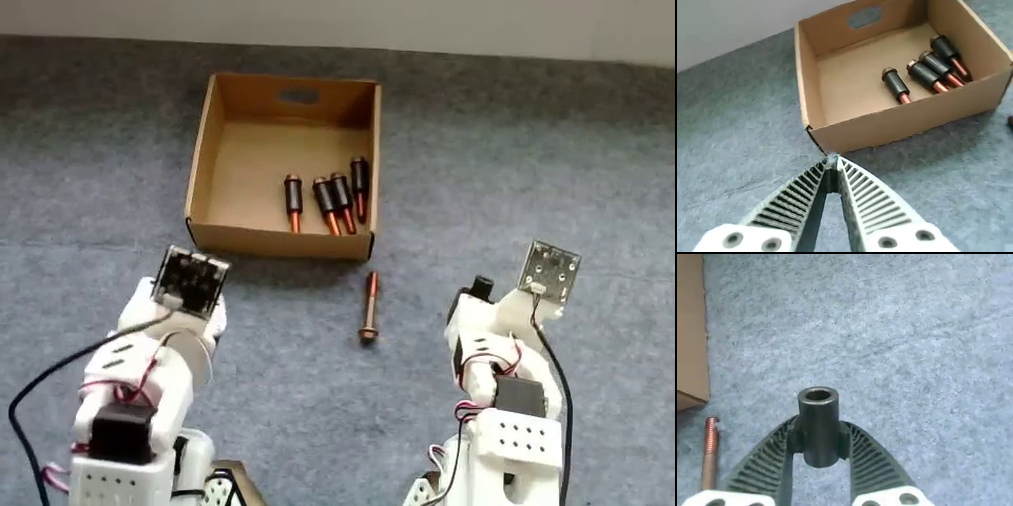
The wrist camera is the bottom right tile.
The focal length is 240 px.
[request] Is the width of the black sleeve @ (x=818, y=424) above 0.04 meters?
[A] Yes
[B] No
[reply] [B]
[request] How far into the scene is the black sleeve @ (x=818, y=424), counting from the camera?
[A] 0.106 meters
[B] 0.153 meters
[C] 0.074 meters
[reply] [A]
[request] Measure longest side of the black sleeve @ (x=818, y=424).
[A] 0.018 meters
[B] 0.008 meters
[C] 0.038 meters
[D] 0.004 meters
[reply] [C]
